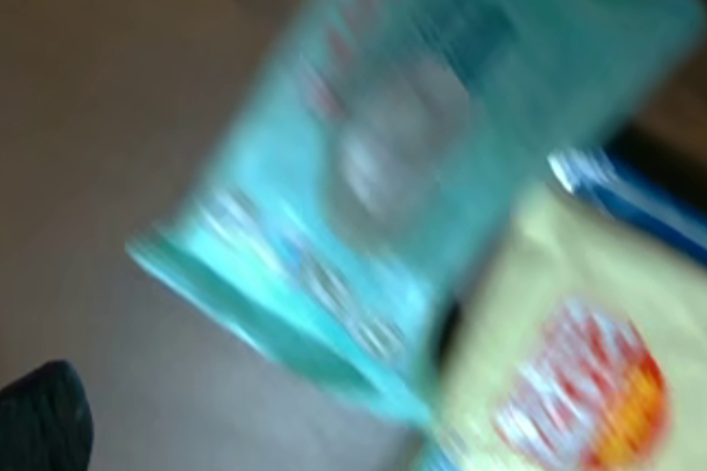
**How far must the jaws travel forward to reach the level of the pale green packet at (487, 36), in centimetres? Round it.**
7 centimetres

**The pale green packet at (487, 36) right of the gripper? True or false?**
True

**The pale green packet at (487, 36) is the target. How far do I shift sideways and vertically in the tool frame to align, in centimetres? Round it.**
Right by 1 centimetre, up by 3 centimetres

